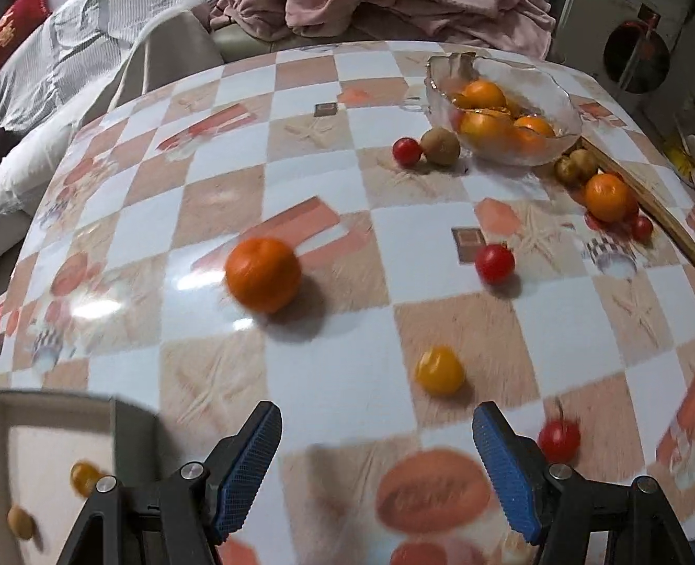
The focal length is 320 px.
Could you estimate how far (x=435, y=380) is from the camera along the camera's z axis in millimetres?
129

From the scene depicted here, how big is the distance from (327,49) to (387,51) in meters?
0.071

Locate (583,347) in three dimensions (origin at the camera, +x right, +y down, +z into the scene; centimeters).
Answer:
(13.2, 3.3, 14.3)

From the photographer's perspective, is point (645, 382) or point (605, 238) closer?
point (645, 382)

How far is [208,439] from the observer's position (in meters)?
0.135

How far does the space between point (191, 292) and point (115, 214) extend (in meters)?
0.134

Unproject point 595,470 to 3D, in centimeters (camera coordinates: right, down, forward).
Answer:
(12.9, 9.5, 10.9)

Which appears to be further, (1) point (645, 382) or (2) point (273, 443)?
(1) point (645, 382)

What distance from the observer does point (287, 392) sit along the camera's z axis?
14.5cm

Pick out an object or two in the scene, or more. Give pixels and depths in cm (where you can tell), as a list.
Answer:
- red tomato (558,438): 10.8 cm
- white tray (49,408)
- yellow tomato (440,370): 12.8 cm
- orange (264,274): 14.4 cm

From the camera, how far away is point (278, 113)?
259 millimetres

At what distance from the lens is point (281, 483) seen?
124 millimetres

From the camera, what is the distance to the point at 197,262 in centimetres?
18.5

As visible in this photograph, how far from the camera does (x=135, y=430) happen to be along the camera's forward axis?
4.70 inches

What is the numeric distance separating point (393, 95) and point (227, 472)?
306 millimetres

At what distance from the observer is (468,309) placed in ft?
0.521

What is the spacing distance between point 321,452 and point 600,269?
20.3 centimetres

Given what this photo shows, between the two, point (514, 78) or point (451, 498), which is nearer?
point (451, 498)
